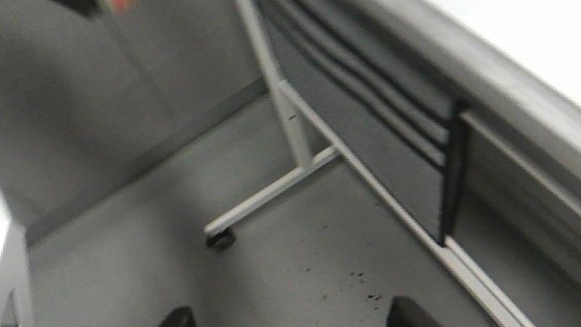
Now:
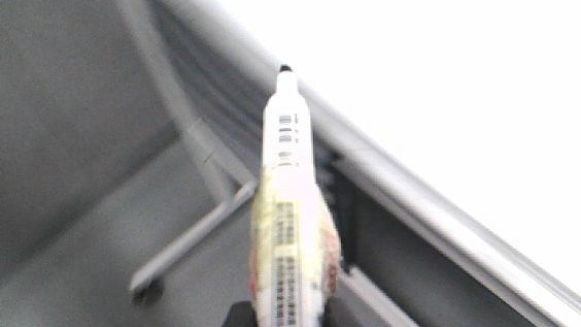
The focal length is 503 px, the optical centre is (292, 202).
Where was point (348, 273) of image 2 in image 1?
[443, 245]
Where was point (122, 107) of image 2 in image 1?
[212, 57]
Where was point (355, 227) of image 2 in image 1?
[464, 194]
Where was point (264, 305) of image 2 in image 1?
moved
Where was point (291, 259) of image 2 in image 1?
out of view
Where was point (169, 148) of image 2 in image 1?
[251, 104]
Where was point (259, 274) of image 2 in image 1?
moved
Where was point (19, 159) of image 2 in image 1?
[111, 97]
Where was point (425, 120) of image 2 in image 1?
out of view
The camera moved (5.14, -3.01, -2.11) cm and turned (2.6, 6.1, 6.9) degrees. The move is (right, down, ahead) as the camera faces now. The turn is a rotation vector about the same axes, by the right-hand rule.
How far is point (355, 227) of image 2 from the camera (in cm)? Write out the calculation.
Same point in image 1: (464, 194)
Lens distortion: small
Without the rotation = (464, 194) rotated by (-2.6, -6.1, -6.9) degrees = (405, 200)
Disparity in x = 405 - 355 = 50 px
Pixels from centre = 405 - 292 = 113 px
Depth = (focal length · move right - pixels from centre · move ahead) / disparity = (503 · 5.14 - 113 · (-2.11)) / 50 = (2585.42 - (-238.43)) / 50 = 2823.85 / 50 = 56.5 cm
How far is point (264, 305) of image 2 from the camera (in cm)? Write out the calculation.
Same point in image 1: it moved, so can't triangulate
Depth by eye ≈ 9.9 cm
